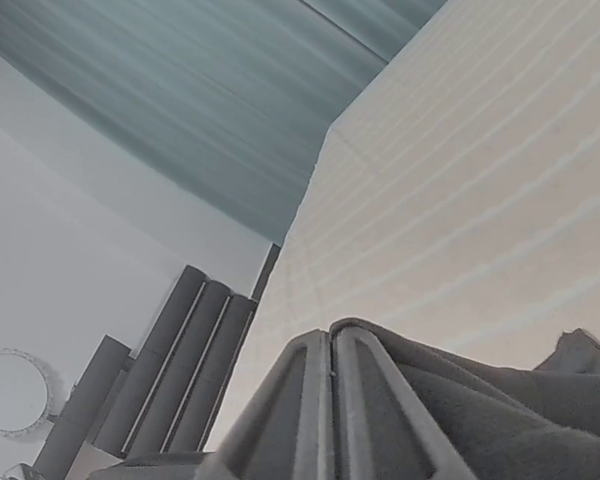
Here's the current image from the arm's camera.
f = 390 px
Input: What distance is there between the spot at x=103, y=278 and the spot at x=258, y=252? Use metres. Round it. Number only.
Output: 1.07
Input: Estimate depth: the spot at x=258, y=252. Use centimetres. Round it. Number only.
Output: 283
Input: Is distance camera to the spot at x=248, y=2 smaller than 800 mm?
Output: No
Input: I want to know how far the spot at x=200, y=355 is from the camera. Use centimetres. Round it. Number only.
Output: 235
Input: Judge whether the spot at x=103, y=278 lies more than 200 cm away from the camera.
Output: Yes
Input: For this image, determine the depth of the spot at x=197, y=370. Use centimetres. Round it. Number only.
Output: 230
